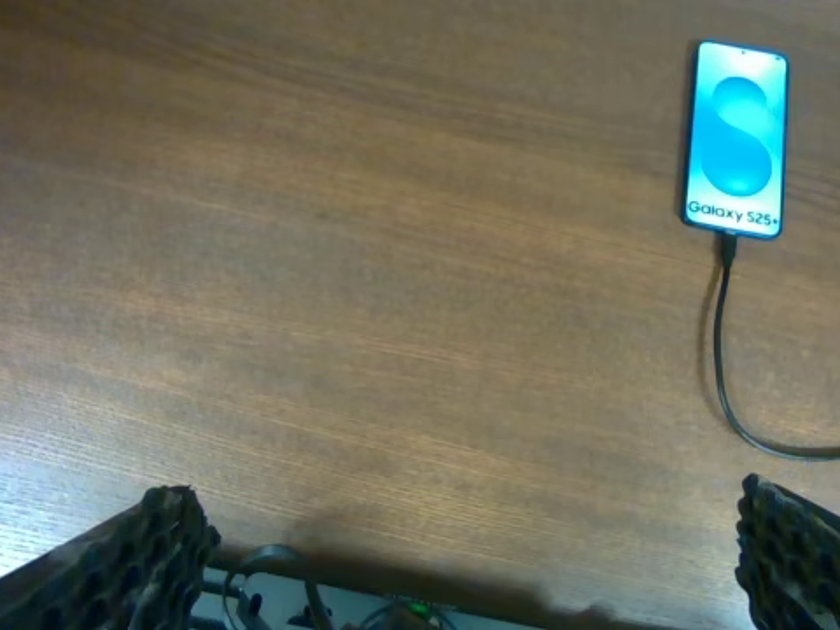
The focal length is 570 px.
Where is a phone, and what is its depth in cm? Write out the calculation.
Position in the image: (741, 86)
Endpoints: (690, 135), (784, 144)
Size in pixels = √((784 − 690)² + (144 − 135)²) = 94 px
Physical size ≈ 7.3 cm
Distance from the camera = focal length × physical size ÷ size in pixels = 570 × 7.3 ÷ 94 = 44.3 cm
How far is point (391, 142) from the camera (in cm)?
41.1
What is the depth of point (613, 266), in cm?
40.6
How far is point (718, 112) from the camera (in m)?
0.43
